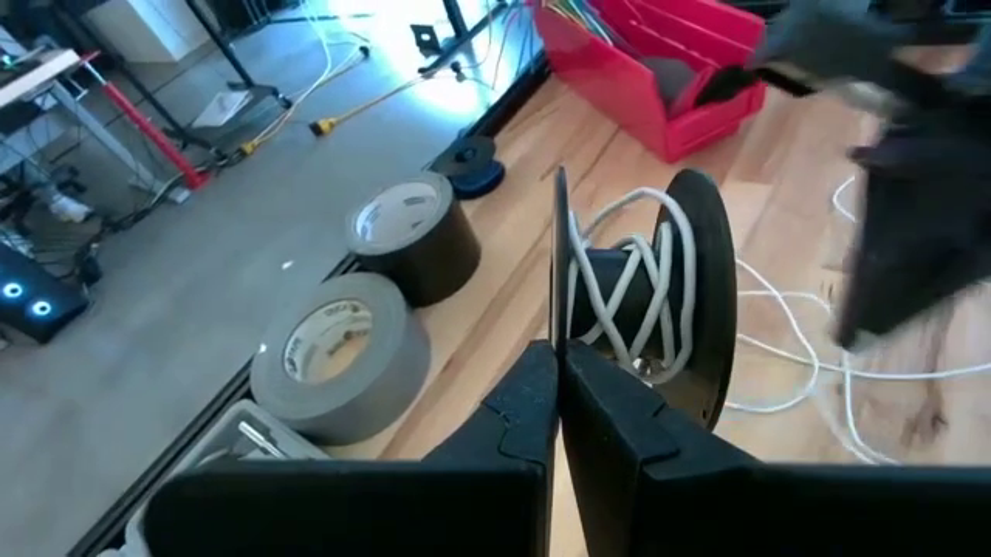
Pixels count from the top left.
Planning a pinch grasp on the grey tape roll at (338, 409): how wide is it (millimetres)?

122 millimetres

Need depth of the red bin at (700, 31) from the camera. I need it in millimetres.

522 millimetres

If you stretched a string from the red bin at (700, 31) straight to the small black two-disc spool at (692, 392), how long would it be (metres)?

0.522 metres

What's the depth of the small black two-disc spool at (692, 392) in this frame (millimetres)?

122 millimetres

